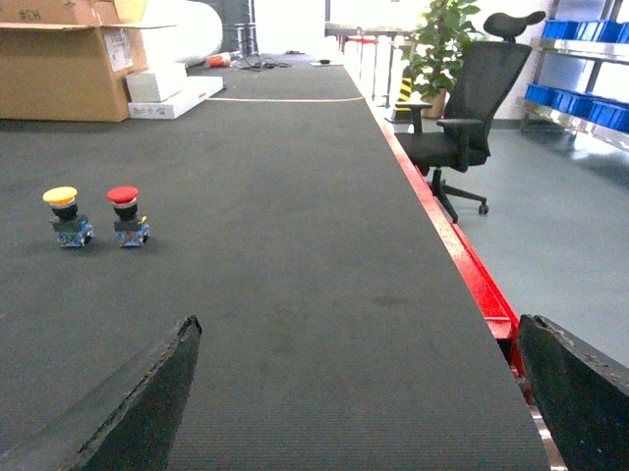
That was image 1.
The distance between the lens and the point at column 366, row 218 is 647 mm.
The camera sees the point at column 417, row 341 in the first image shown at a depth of 405 mm.
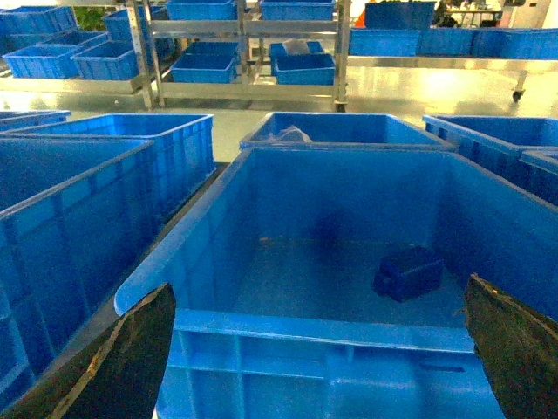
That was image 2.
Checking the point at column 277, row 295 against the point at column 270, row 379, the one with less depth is the point at column 270, row 379.
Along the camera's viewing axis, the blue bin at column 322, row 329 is 163 mm out.
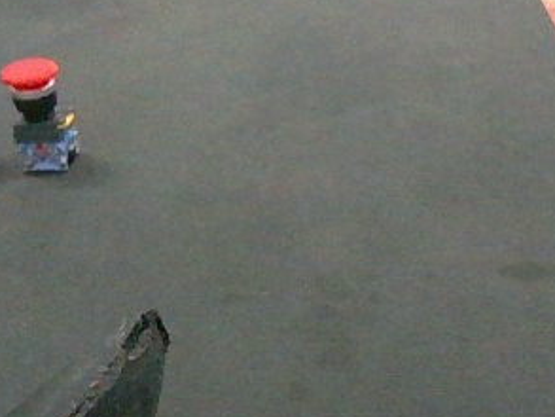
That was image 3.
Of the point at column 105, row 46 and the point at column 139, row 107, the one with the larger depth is the point at column 105, row 46.
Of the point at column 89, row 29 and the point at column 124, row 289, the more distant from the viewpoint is the point at column 89, row 29.
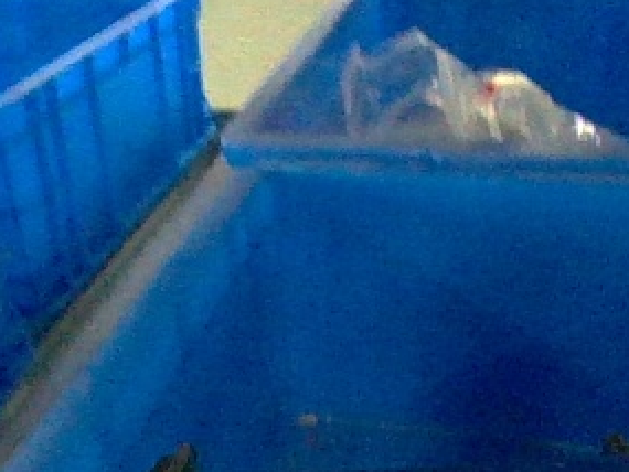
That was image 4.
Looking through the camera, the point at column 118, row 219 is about 745 mm away.
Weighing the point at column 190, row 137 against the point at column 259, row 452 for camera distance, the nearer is the point at column 259, row 452.
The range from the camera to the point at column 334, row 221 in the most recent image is 457 mm.
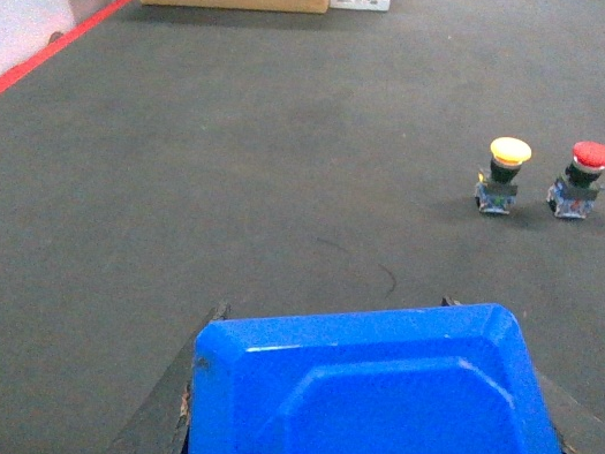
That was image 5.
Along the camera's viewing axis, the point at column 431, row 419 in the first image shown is 331 mm out.
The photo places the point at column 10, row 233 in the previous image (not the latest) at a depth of 577 mm.
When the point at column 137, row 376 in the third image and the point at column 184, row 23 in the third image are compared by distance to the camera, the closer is the point at column 137, row 376 in the third image.
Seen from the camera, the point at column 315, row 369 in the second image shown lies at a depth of 173 mm.
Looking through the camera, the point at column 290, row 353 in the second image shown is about 170 mm away.
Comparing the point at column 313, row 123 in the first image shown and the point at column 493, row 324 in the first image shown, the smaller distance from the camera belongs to the point at column 493, row 324 in the first image shown.
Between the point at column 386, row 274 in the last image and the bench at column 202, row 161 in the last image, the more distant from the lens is the bench at column 202, row 161 in the last image.
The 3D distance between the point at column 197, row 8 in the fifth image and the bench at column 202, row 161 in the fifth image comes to 663 mm.
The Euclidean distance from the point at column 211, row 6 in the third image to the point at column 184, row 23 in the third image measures 63 mm.
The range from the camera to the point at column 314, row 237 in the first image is 589 mm.
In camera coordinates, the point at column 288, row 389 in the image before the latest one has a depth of 498 mm.
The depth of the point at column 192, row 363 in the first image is 96 mm.
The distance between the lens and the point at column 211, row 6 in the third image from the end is 917 mm.
